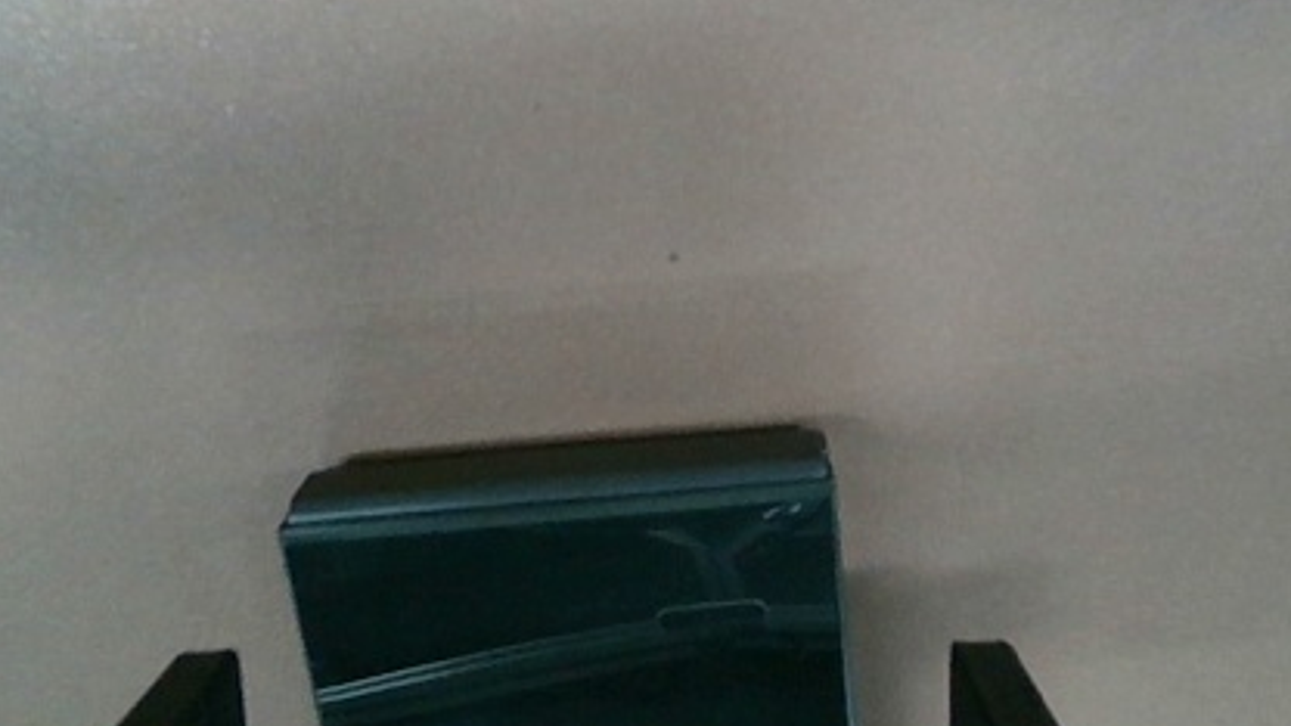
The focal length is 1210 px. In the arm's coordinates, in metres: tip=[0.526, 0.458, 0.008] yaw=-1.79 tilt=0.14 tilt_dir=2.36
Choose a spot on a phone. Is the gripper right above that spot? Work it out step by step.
Phone: at (578, 708)
Spot straight below the gripper: (598, 668)
Error right in the image ≈ -0.002 m
Error up in the image ≈ -0.001 m
Image right, in the arm's axes = (cos(yaw), sin(yaw)) = (cos(-1.79), sin(-1.79)) = (-0.217, -0.976)
Image up, in the arm's axes = (-sin(yaw), cos(yaw)) = (0.976, -0.217)
Move = error right × image right + error up × image up = -0.002 × (-0.217, -0.976) + (-0.001) × (0.976, -0.217) = (-0.001, 0.002) m
New position = tip + move = (0.526, 0.458) + (-0.001, 0.002) = (0.525, 0.460) m
Distance to move = √((-0.001)² + 0.002²) = 0.002 m
Lined up (within 0.02 m)? 0.002 < 0.02, so yes
